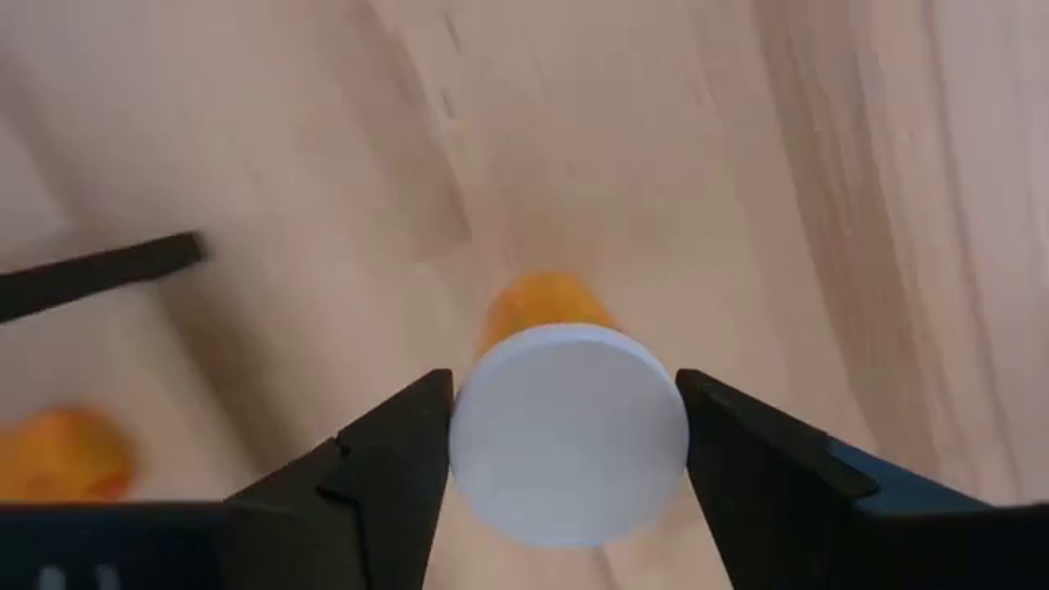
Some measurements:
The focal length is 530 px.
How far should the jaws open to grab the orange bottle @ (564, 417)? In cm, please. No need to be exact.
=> 4
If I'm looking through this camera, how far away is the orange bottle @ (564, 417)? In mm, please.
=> 93
